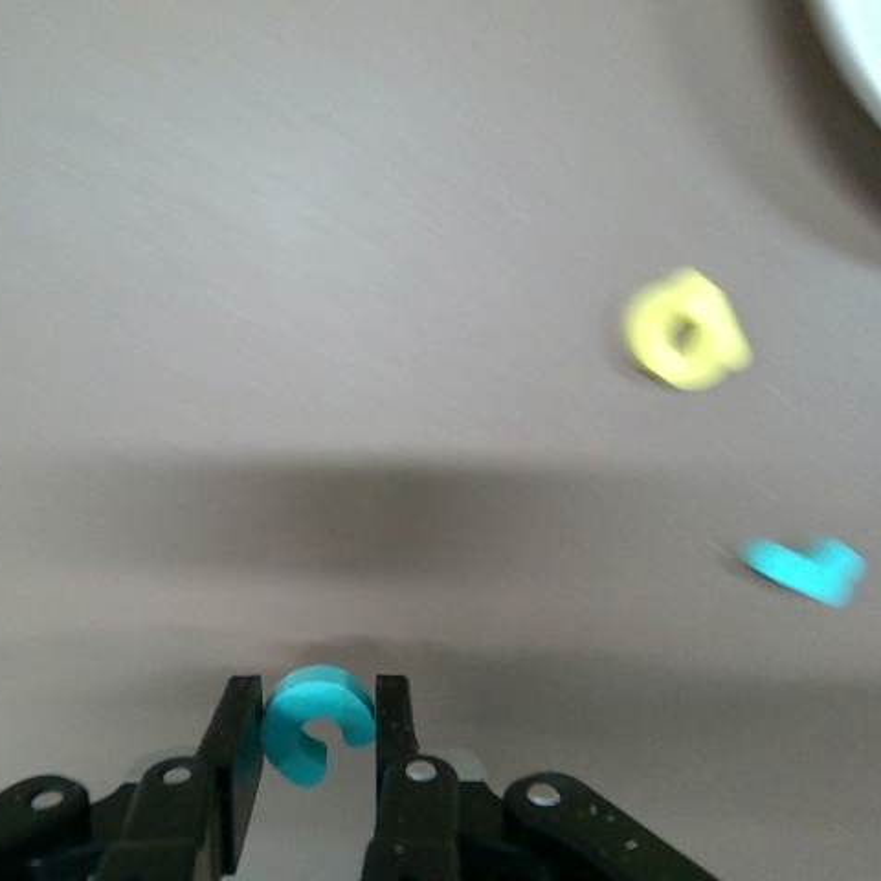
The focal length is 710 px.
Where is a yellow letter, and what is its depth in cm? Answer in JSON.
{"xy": [681, 331], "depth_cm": 19.2}
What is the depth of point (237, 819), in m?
0.131
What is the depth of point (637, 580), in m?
0.202
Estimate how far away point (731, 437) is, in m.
0.197
